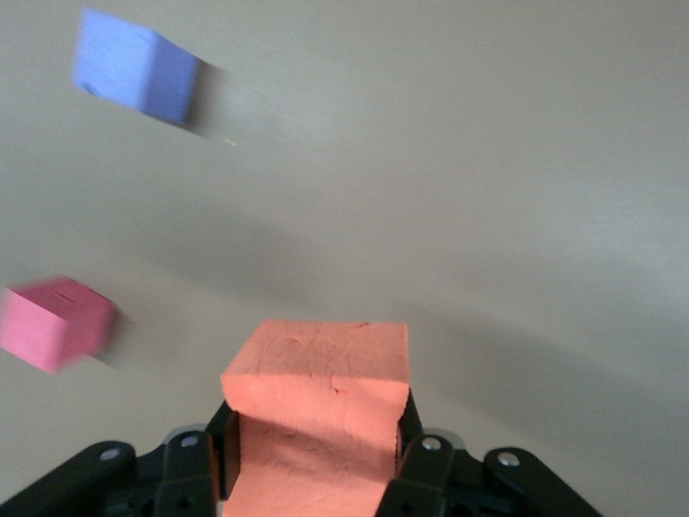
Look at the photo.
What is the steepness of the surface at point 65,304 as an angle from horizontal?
around 89 deg

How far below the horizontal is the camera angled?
around 75 deg

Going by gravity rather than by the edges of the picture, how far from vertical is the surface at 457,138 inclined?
around 90 deg

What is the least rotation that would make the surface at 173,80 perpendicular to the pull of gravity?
around 90 deg

